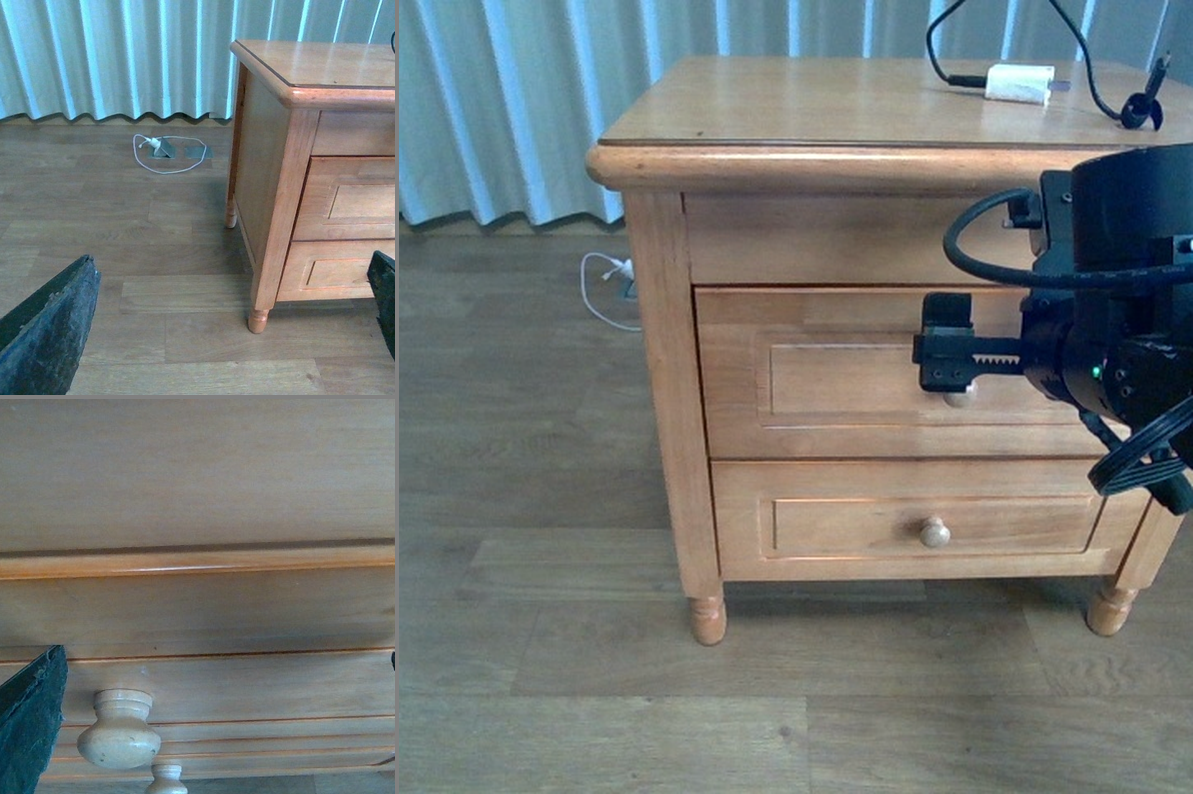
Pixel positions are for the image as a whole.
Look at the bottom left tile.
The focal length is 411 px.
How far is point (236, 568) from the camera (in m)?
0.072
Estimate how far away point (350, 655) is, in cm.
10.7
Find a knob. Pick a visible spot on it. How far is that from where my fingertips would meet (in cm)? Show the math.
Where the fingertips would meet: at (224, 651), depth ≈ 10.0 cm
Knob: at (120, 729), depth ≈ 11.4 cm
Forward = object depth - fingertip depth = 11.4 - 10.0 = 1.4 cm
Right of the fingertips ≈ -2.8 cm
Down from the fingertips ≈ 2.5 cm
Distance = √(forward² + right² + down²) = √(1.4² + (-2.8)² + 2.5²) = 4.0 cm
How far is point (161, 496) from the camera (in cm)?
6.2
